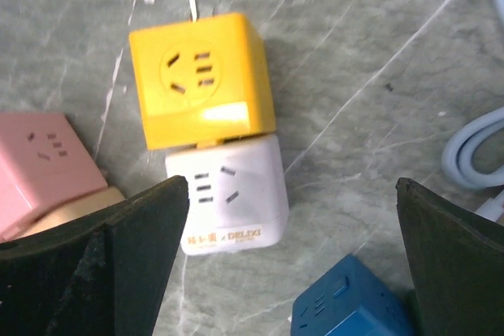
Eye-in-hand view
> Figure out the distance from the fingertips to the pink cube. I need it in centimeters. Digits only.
14.7
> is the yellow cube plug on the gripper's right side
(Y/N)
N
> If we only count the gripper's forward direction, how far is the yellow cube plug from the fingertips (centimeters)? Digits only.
5.7
